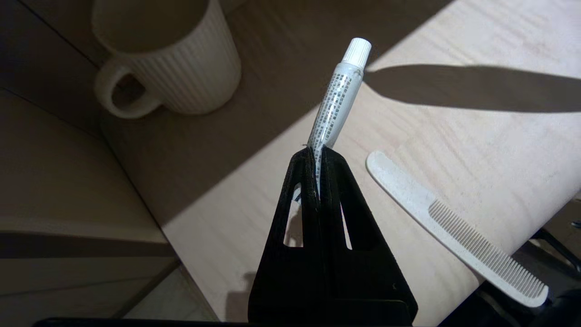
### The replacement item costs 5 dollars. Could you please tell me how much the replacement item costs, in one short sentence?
The replacement item costs 5 dollars.

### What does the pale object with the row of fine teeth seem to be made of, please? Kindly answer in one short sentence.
It seems to be made of plastic.

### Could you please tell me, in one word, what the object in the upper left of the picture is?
Mug

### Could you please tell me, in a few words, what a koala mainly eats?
Eucalyptus leaves

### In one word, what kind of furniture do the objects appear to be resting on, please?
Table

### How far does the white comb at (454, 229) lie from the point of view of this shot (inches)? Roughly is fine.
Around 9 inches.

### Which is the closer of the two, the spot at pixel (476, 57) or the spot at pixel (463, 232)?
The spot at pixel (463, 232).

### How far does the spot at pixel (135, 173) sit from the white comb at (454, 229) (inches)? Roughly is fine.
Around 11 inches.

